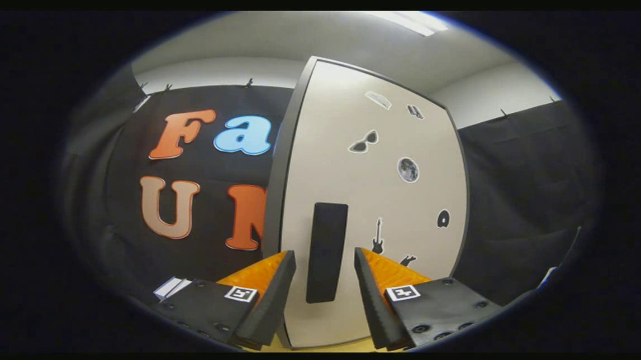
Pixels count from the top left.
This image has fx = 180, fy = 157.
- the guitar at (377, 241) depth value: 0.236 metres
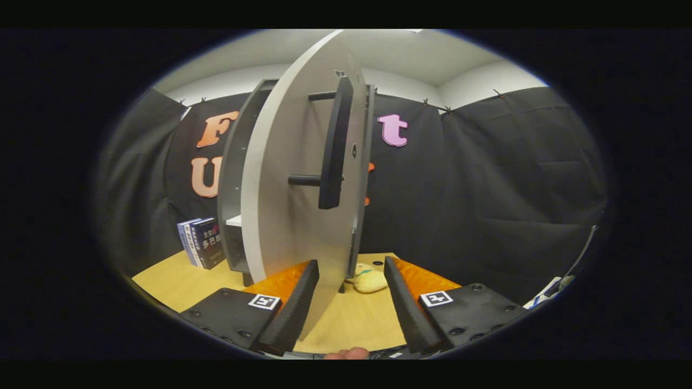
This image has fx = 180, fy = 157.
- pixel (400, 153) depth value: 1.110 metres
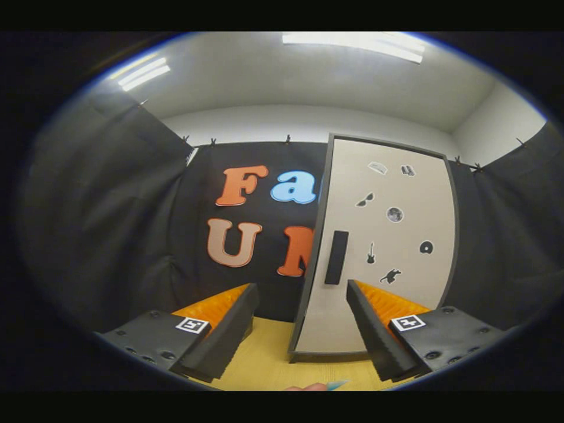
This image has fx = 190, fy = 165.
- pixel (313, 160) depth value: 1.316 metres
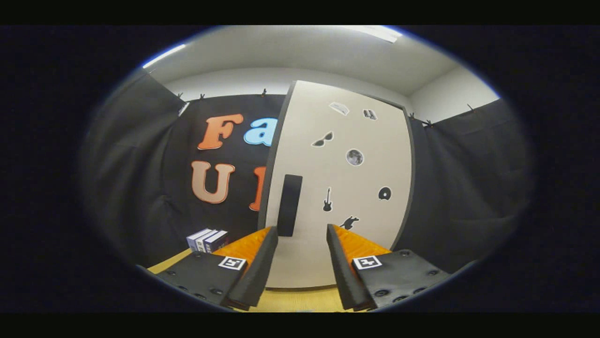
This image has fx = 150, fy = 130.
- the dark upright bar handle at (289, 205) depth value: 0.324 metres
